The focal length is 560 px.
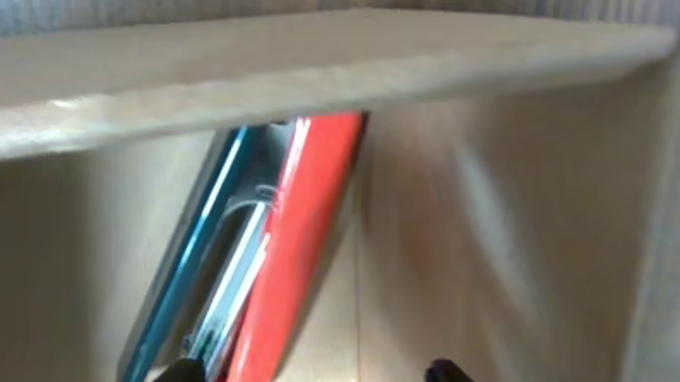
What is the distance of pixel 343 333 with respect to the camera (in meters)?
0.185

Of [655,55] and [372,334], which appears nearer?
[655,55]

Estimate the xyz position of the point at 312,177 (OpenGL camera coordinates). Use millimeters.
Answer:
(-7, 3, -140)

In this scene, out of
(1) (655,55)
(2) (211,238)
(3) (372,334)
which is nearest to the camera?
(1) (655,55)

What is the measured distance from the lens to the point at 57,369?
156mm

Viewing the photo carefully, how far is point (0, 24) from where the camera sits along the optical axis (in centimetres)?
12.4

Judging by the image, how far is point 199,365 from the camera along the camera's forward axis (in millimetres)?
93

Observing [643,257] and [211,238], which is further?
[211,238]

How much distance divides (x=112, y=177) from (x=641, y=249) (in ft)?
0.403

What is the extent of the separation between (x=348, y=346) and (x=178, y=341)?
0.060 m

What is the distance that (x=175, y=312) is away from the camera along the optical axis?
0.147 m

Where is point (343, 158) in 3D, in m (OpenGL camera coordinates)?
(0.001, 0.008, -0.142)

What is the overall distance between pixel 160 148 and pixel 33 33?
0.040m

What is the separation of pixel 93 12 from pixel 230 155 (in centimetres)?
4.7

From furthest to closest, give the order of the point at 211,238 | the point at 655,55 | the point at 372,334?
the point at 372,334 → the point at 211,238 → the point at 655,55

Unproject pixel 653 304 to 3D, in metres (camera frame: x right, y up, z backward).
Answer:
(0.038, -0.014, -0.069)

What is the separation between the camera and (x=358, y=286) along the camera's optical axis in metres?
0.178

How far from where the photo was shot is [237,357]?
6.02 inches

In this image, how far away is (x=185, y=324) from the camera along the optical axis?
0.153 metres

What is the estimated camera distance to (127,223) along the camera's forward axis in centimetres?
14.9

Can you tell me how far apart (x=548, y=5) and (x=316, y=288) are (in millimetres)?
111

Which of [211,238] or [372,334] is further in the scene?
[372,334]
